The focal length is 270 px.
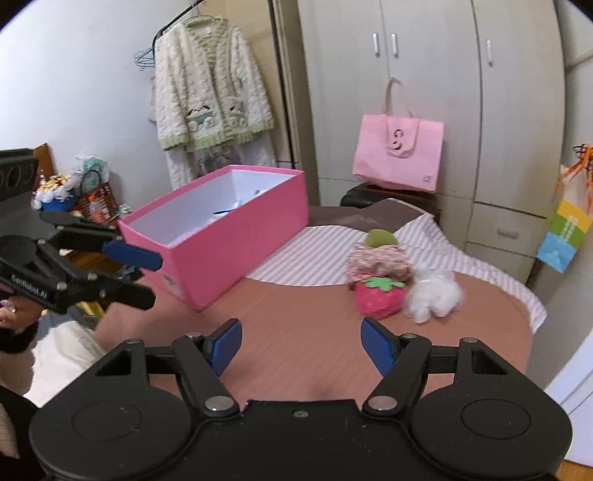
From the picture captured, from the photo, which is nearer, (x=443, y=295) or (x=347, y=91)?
(x=443, y=295)

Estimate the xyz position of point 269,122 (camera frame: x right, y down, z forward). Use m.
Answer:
(-0.148, -0.642, 1.171)

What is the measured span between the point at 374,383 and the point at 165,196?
462 millimetres

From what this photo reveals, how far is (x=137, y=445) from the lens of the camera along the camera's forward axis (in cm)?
3.6

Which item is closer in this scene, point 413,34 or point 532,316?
point 532,316

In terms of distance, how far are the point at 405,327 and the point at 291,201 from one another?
278 millimetres

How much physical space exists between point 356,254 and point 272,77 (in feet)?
3.903

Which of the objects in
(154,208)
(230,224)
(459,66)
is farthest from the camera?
(459,66)

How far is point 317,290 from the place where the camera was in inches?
14.72

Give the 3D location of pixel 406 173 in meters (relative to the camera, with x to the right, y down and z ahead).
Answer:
(0.351, -0.292, 0.853)

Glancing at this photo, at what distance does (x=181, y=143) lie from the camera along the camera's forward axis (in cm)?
96.7

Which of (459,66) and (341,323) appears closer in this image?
(341,323)

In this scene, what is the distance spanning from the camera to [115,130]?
117.9 centimetres

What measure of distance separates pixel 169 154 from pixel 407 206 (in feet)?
3.226

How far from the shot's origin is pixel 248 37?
1.045 meters

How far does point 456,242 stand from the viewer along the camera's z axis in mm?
1023

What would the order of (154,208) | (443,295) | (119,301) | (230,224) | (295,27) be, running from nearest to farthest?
(119,301)
(443,295)
(230,224)
(154,208)
(295,27)

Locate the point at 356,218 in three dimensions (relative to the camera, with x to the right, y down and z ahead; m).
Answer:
(0.118, -0.089, 0.582)

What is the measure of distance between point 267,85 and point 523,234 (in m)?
1.326

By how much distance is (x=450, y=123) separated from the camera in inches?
31.17

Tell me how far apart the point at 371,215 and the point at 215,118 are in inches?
33.25

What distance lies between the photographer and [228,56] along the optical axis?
971mm

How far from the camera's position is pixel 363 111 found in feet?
3.078
